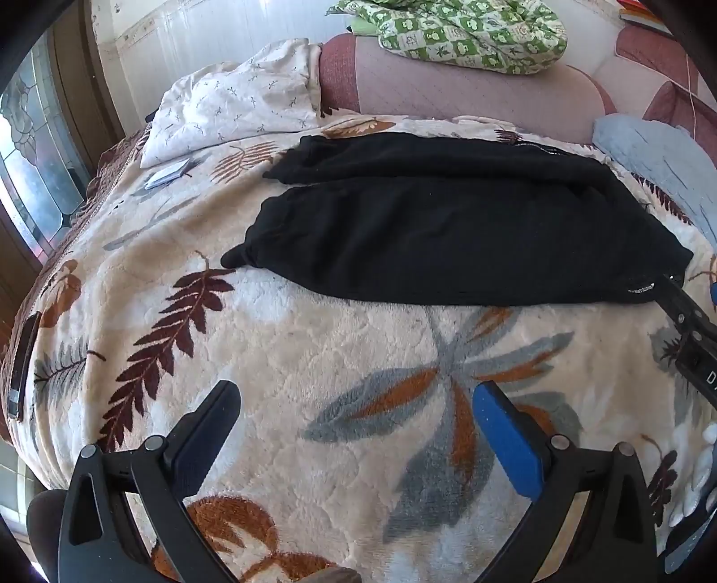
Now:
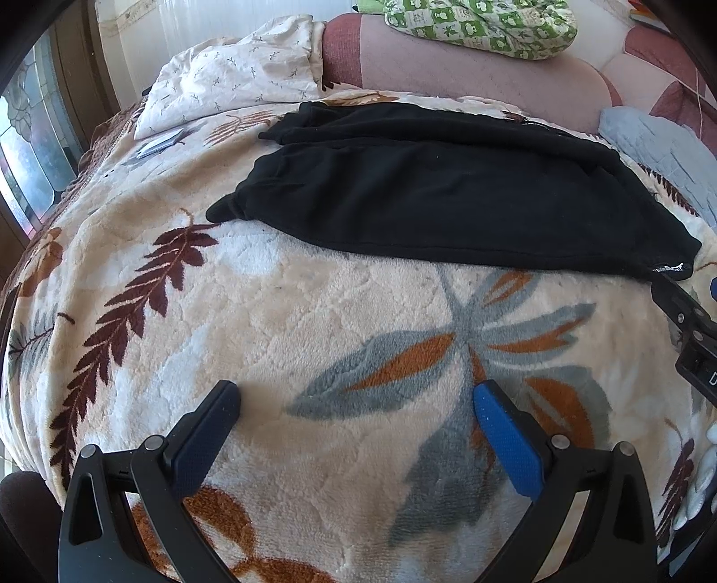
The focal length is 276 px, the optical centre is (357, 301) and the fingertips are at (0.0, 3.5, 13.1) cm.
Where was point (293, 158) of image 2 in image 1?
[296, 204]
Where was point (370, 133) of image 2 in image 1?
[366, 172]
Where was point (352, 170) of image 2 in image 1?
[350, 215]
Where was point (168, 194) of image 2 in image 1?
[182, 236]
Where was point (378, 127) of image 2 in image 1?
[374, 166]
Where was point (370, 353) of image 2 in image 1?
[367, 388]
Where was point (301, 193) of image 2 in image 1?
[305, 242]
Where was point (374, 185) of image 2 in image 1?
[371, 231]
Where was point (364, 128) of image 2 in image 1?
[360, 168]
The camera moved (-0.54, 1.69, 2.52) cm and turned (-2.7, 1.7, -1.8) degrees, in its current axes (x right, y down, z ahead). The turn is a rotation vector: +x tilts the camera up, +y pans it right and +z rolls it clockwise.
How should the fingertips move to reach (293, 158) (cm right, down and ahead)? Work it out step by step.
In image 1: (296, 204)
Lens distortion: too large to triangulate
Depth by eye ≈ 19.7 cm
Right of the camera ≈ -5.2 cm
Down from the camera ≈ -11.5 cm
From the fingertips = (right, down, depth) - fingertips = (-5.2, -11.5, 19.7) - (0.0, 3.5, 13.1) = (-5.2, -15.0, 6.6) cm
Would the fingertips close on that exact spot? no
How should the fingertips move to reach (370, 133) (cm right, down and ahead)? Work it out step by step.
In image 1: (366, 172)
Lens distortion: too large to triangulate
Depth by eye ≈ 23.2 cm
Right of the camera ≈ 1.3 cm
Down from the camera ≈ -16.3 cm
From the fingertips = (right, down, depth) - fingertips = (1.3, -16.3, 23.2) - (0.0, 3.5, 13.1) = (1.3, -19.8, 10.1) cm
Would the fingertips close on that exact spot? no
